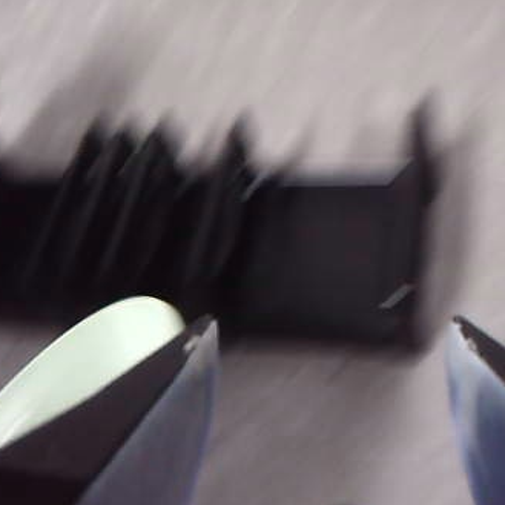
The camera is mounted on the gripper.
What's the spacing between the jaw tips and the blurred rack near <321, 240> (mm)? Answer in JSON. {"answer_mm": 294}
